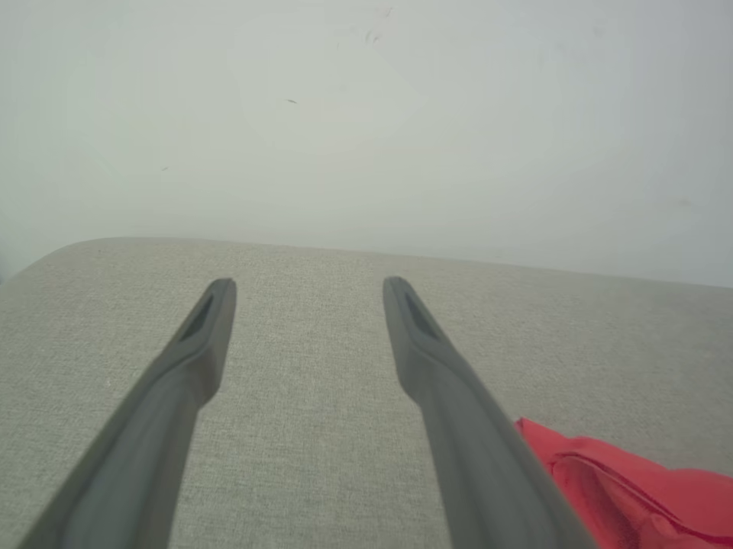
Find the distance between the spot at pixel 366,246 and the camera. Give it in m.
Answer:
That's 0.649 metres.
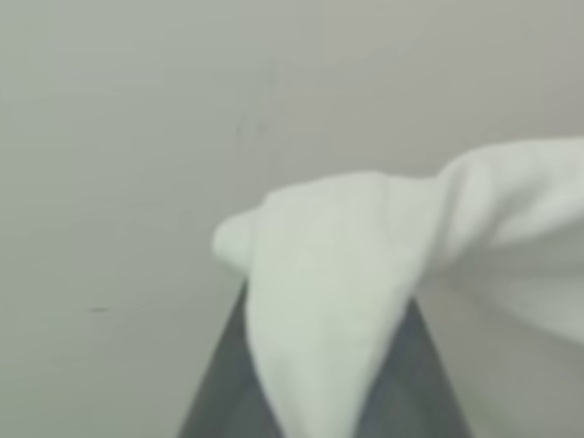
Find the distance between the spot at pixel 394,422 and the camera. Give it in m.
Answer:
That's 0.071 metres.
